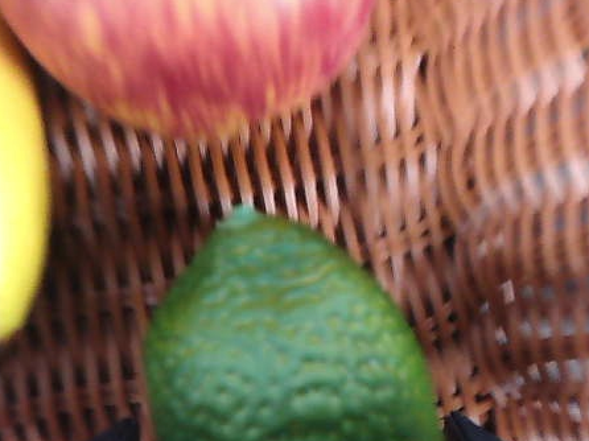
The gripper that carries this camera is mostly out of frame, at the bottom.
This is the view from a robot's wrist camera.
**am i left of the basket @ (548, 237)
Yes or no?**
Yes

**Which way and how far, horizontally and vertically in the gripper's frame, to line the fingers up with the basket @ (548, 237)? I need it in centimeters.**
Right: 5 centimeters; up: 4 centimeters

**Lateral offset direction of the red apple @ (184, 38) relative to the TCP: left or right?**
Left

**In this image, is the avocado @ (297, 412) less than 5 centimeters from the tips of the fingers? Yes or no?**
Yes

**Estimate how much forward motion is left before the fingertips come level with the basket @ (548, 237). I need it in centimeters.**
2 centimeters

